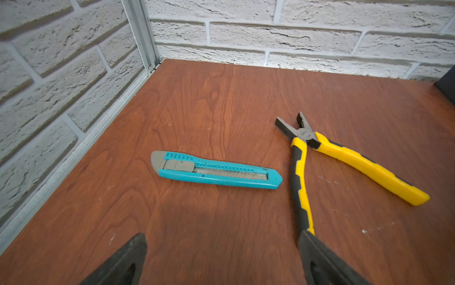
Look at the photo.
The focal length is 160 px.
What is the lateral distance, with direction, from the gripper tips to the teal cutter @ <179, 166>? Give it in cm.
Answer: left by 5.3 cm
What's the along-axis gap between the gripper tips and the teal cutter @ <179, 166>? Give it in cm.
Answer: 9.6 cm
